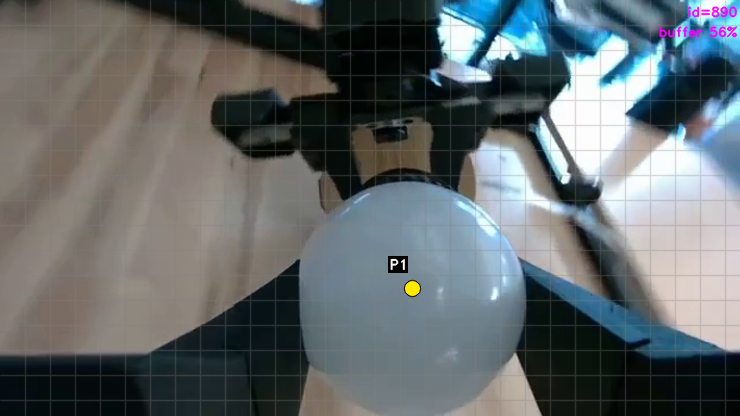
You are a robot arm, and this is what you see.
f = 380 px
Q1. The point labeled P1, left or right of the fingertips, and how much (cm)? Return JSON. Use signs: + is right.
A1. {"right_cm": -0.3}

